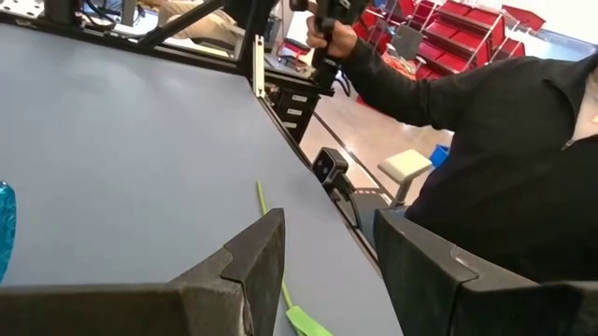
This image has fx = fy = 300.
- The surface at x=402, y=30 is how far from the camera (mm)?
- Around 4600 mm.
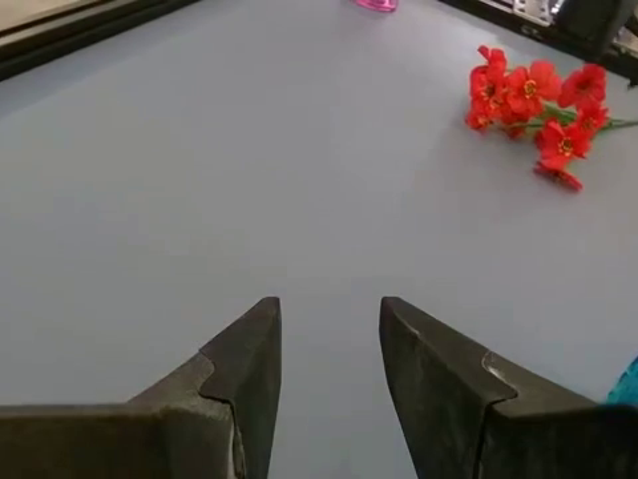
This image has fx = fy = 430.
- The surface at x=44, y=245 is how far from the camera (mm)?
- Around 174 mm.
